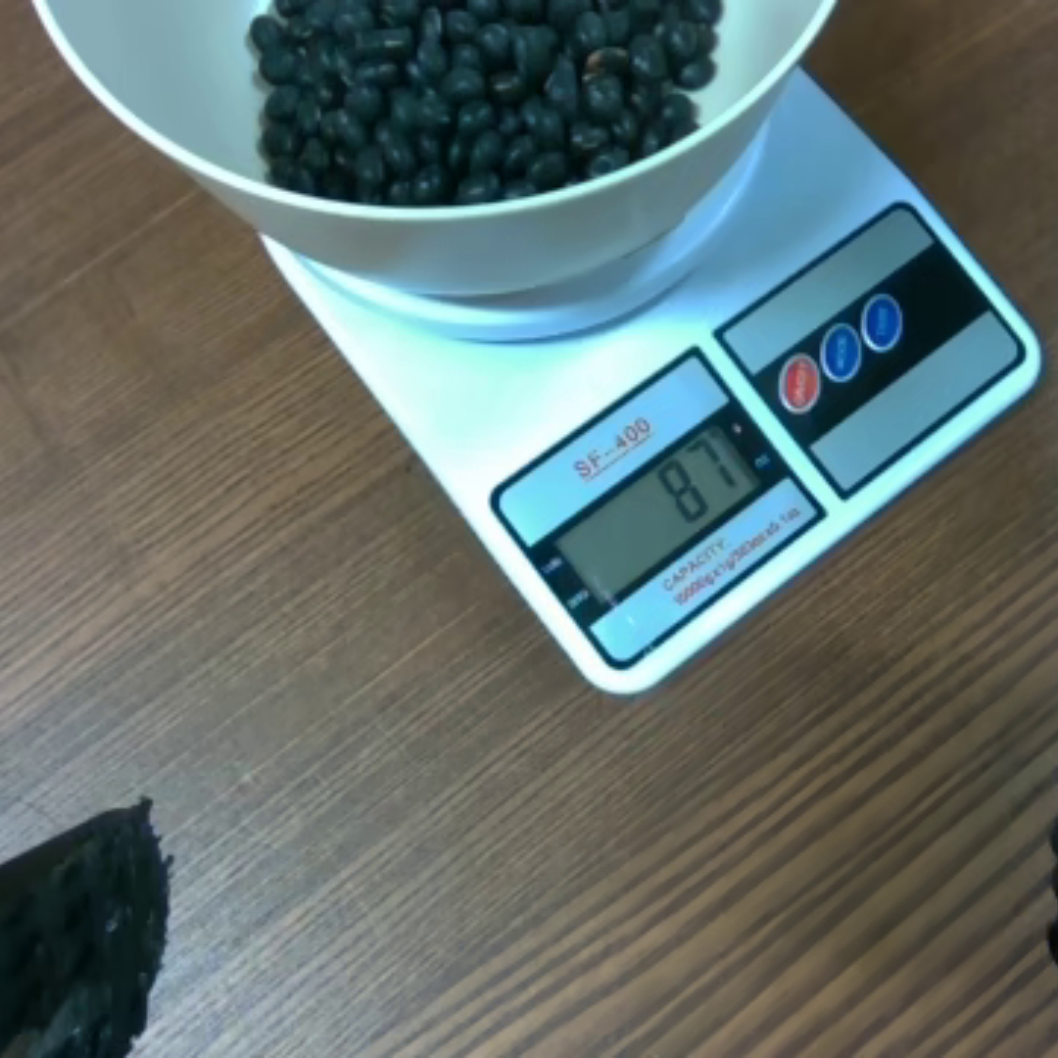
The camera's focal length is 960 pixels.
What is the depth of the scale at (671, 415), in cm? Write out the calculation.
Real size ~ 15.0 cm
Edges: (440, 480), (879, 150)
Size in the image = sqrt((879 - 440)**2 + (480 - 150)**2) = 549 px
Distance = focal length * real size / size in the image = 960 * 15.0 / 549 = 26.2 cm
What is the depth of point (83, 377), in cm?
26.8
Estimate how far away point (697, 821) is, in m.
0.242
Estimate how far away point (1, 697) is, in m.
0.246
